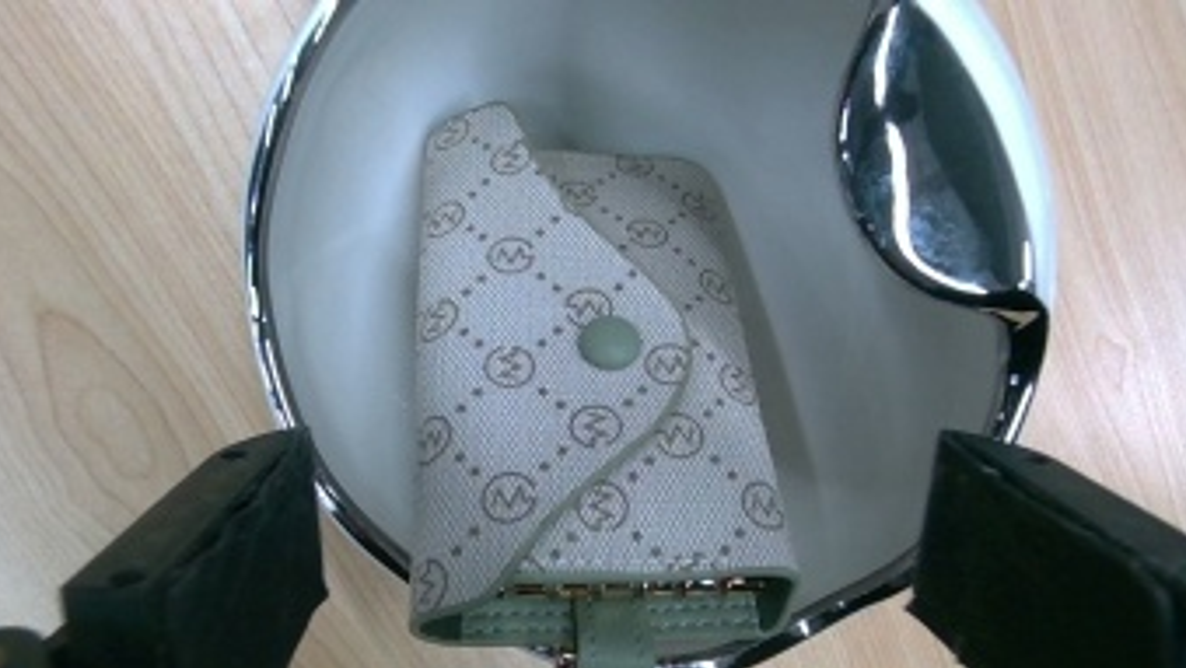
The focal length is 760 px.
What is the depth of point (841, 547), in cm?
13.5
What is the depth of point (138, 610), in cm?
6.0
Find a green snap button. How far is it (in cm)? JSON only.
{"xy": [610, 337], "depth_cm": 13.0}
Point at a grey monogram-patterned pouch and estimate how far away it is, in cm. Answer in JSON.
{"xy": [599, 547], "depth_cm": 11.8}
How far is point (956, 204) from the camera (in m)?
0.099
